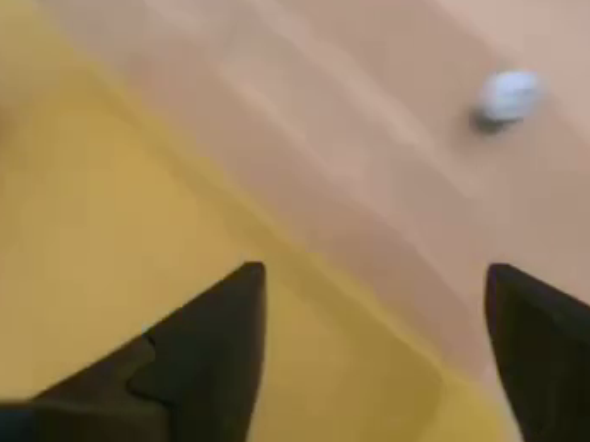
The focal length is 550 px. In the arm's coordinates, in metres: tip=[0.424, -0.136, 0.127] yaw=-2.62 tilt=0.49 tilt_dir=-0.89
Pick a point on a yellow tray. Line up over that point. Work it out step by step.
Yellow tray: at (0, 248)
Going straight down, the gripper lands at: (381, 285)
Error right in the picture: about -0.174 m
Error up in the picture: about 0.017 m
Picture right, in the arm's axes = (cos(yaw), sin(yaw)) = (cos(-2.62), sin(-2.62)) = (-0.867, -0.498)
Picture up, in the arm's axes = (-sin(yaw), cos(yaw)) = (0.498, -0.867)
Move = error right * picture right + error up * picture up = -0.174 * (-0.867, -0.498) + 0.017 * (0.498, -0.867) = (0.159, 0.072) m
Target = tip + move = (0.424, -0.136) + (0.159, 0.072) = (0.583, -0.064) m
Length of the move = sqrt(0.159^2 + 0.072^2) = 0.175 m
Lined up to begin with (within 0.02 m)? 0.175 >= 0.02, so no
